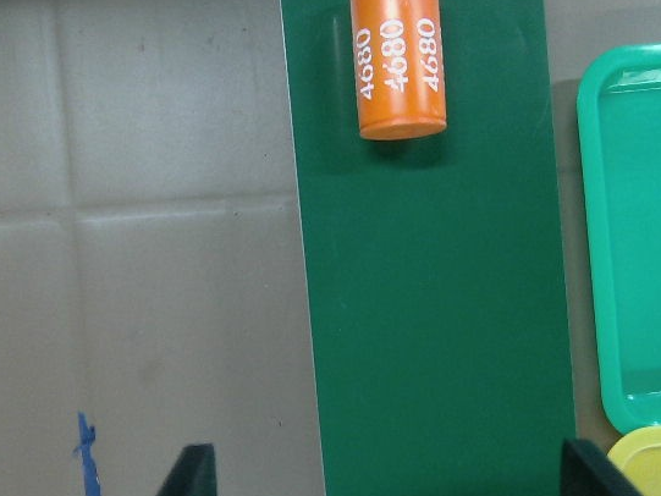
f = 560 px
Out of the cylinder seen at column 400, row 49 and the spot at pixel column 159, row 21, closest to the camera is the cylinder seen at column 400, row 49.
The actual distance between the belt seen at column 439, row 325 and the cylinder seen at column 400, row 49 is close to 15.1 cm.
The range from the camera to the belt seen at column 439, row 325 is 31.9 cm.
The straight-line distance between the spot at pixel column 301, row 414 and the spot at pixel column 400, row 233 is 15.5 cm.
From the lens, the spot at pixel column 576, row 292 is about 39.2 cm away.
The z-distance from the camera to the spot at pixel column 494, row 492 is 32.3 cm.
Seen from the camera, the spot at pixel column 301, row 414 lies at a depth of 39.0 cm.
